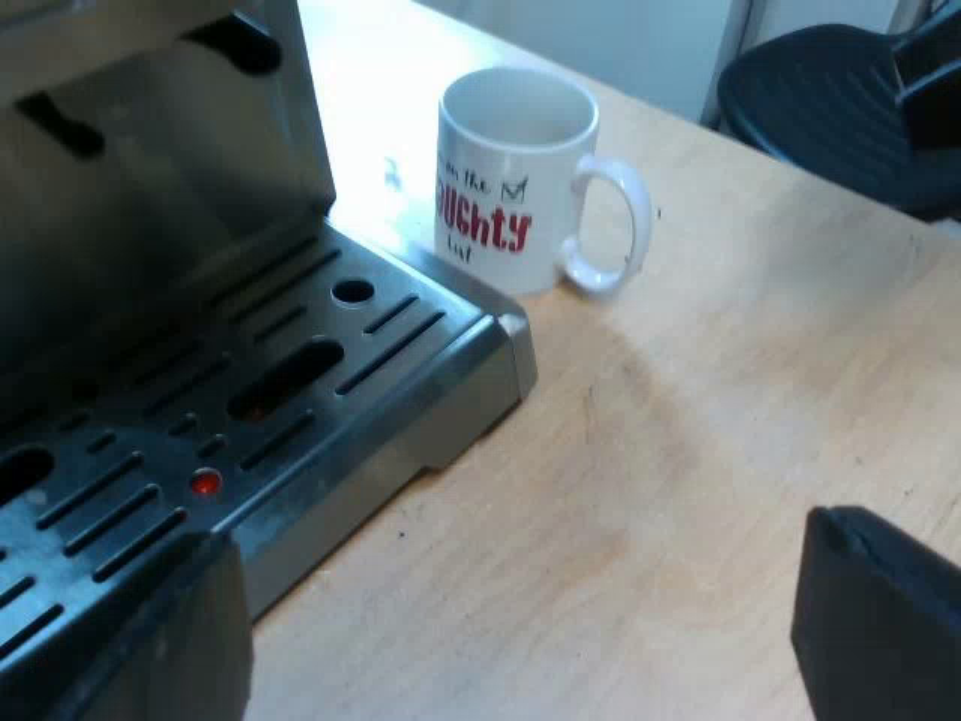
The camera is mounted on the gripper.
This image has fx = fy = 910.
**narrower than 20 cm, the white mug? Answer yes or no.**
yes

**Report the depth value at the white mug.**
43.2 cm

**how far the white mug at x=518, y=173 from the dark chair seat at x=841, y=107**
74.1 cm

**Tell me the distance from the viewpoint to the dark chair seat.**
103.2 cm

